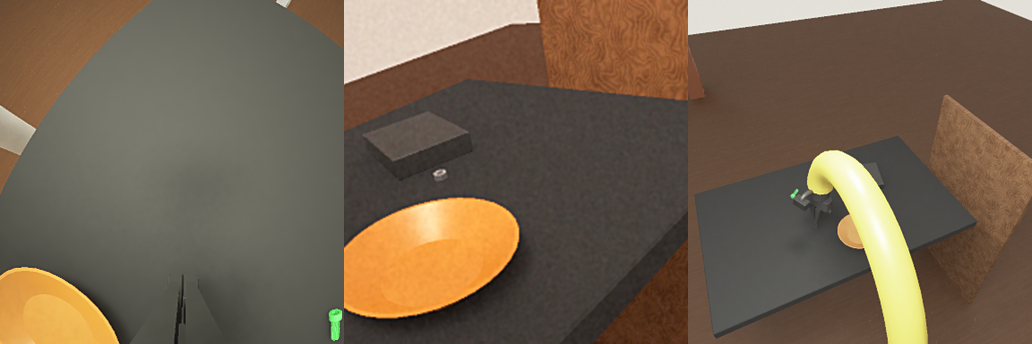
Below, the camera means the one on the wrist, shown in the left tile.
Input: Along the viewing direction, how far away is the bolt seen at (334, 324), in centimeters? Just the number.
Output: 16
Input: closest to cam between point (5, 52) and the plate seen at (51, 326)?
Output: plate seen at (51, 326)
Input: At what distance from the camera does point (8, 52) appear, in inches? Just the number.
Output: 46
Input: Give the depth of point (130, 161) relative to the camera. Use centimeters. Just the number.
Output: 19
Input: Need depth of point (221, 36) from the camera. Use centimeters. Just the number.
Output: 21
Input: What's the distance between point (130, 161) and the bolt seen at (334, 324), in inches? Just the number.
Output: 11
